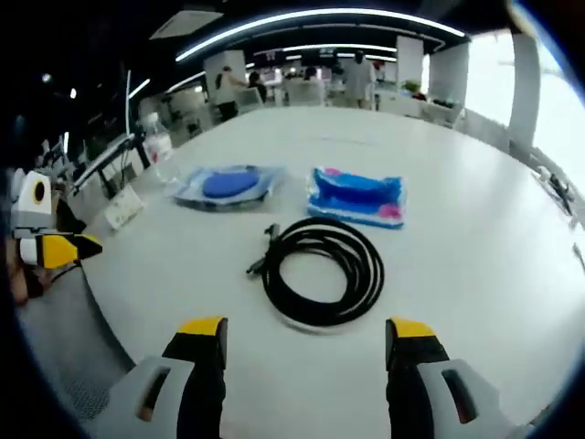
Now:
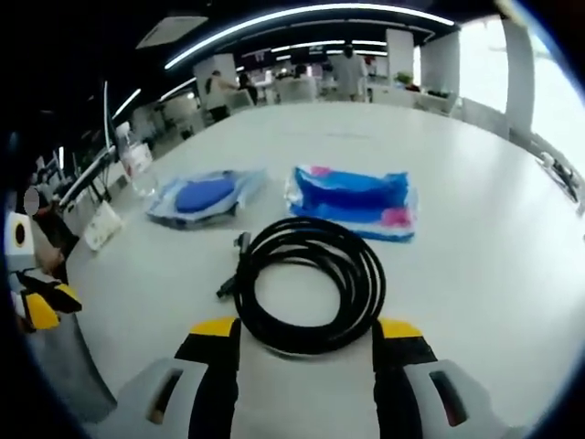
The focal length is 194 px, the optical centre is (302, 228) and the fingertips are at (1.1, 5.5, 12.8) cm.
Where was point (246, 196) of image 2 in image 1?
[273, 188]
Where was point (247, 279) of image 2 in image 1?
[274, 262]
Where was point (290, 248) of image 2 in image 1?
[311, 241]
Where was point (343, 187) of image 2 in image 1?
[351, 186]
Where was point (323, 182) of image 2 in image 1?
[336, 181]
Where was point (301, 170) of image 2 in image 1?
[319, 170]
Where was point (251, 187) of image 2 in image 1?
[276, 181]
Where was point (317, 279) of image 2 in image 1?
[331, 267]
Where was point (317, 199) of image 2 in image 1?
[331, 194]
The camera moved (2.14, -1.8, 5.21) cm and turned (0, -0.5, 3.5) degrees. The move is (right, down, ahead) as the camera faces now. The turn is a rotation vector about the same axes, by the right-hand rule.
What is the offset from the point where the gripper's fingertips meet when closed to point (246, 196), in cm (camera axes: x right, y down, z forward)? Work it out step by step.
In image 1: (273, 188)
Lens distortion: too large to triangulate
Estimated depth ≈ 23.3 cm
Right of the camera ≈ -7.0 cm
Down from the camera ≈ -4.0 cm
From the fingertips = (right, down, depth) - fingertips = (-7.0, -4.0, 23.3) - (1.1, 5.5, 12.8) = (-8.1, -9.5, 10.5) cm
Between the fingers? no
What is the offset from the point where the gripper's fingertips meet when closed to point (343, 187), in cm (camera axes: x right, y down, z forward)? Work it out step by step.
In image 1: (351, 186)
Lens distortion: small
Without the rotation = (351, 186) rotated by (0, 0.5, -3.5) degrees = (350, 183)
Parallax in x = 350 - 343 = 7 px, too small to triangulate
Estimated depth ≈ 19.7 cm
Right of the camera ≈ 4.3 cm
Down from the camera ≈ -4.3 cm
From the fingertips = (right, down, depth) - fingertips = (4.3, -4.3, 19.7) - (1.1, 5.5, 12.8) = (3.2, -9.8, 6.9) cm
Between the fingers? no
